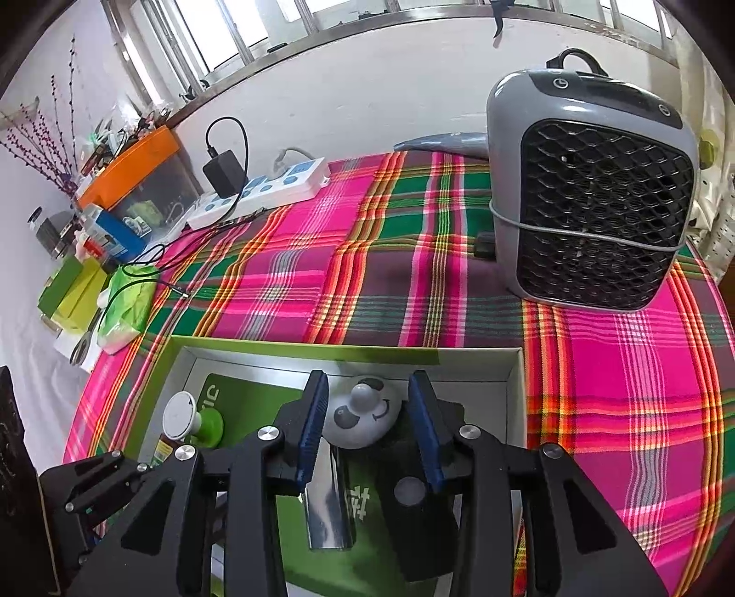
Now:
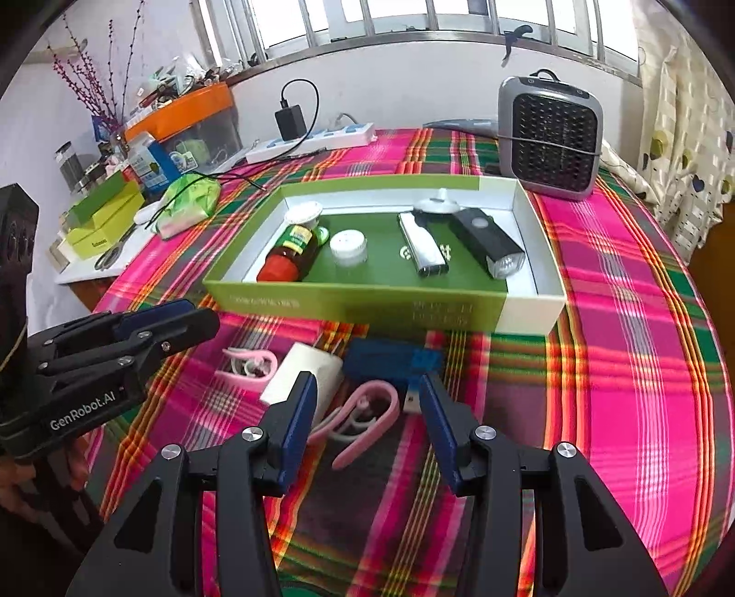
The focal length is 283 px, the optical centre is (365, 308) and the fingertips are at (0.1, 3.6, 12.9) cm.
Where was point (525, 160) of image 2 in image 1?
[546, 267]
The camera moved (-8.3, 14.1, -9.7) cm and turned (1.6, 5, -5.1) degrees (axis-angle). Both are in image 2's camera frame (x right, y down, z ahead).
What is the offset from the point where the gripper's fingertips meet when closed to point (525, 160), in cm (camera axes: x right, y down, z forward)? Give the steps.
In image 1: (546, 267)
Lens distortion: too large to triangulate
Depth by eye: about 22.6 cm
Right of the camera: about 16.3 cm
Down from the camera: about -15.2 cm
Offset = (right, down, depth) - fingertips = (16.3, -15.2, 22.6) - (0.1, 3.6, 12.9) = (16.2, -18.8, 9.7) cm
If I closed now, would that point be between the fingertips? no
